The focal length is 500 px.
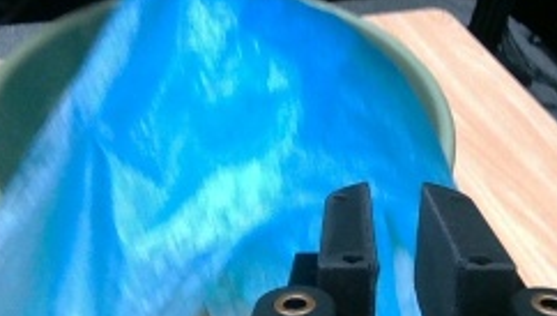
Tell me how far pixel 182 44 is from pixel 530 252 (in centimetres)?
36.8

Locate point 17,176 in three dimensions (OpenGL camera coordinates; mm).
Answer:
(-114, -9, -237)

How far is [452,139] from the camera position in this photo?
23.1cm

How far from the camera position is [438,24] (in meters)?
0.699

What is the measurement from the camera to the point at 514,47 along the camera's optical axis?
166.2 centimetres

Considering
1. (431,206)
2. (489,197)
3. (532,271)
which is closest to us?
(431,206)

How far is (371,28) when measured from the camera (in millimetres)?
295

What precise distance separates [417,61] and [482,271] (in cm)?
22.3

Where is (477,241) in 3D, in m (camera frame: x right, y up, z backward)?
(0.033, -0.013, -0.078)

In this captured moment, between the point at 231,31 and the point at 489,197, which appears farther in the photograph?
the point at 489,197

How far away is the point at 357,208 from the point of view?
0.313ft

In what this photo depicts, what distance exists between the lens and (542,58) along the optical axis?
1.653 metres

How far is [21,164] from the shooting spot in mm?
248

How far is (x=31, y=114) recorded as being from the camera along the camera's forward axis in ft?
0.875

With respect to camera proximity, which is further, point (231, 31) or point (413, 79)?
point (413, 79)

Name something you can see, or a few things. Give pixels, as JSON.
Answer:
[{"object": "bag", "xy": [203, 160]}]

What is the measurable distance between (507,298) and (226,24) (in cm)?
15.9
